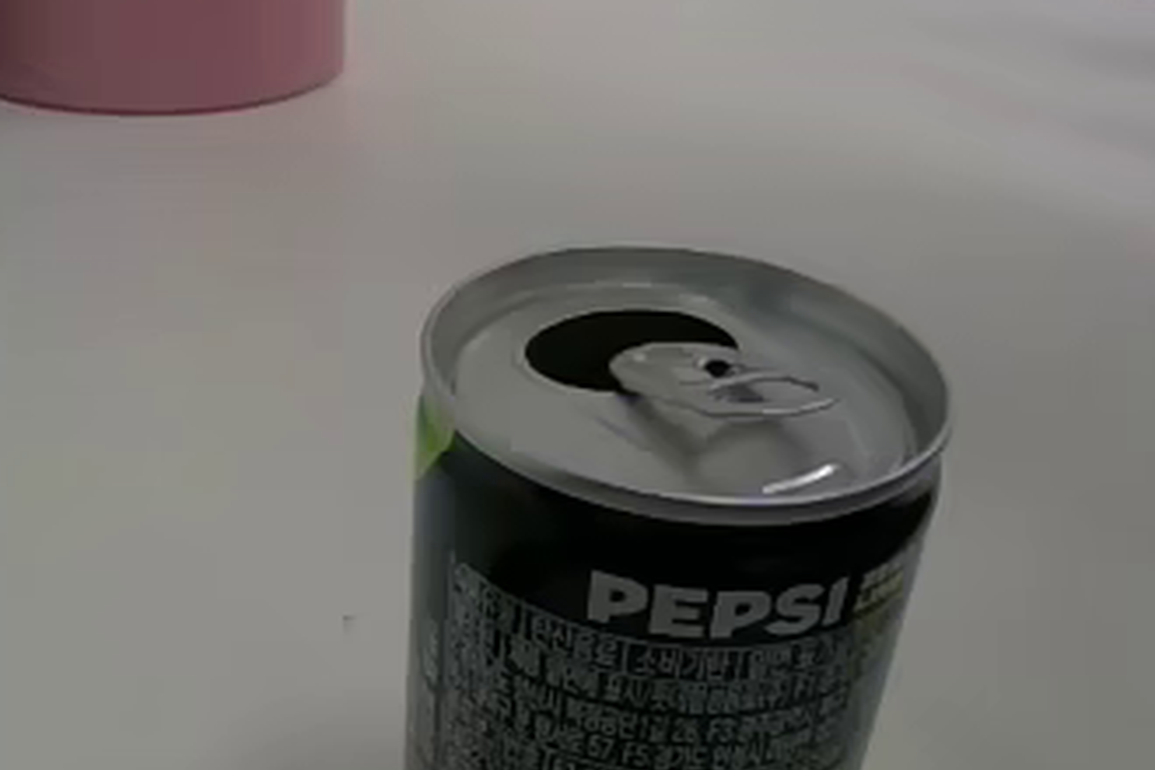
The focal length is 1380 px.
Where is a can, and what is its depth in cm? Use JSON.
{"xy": [659, 579], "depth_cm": 12.0}
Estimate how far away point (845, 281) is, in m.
0.414
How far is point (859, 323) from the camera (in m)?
0.149
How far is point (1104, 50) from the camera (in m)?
0.684
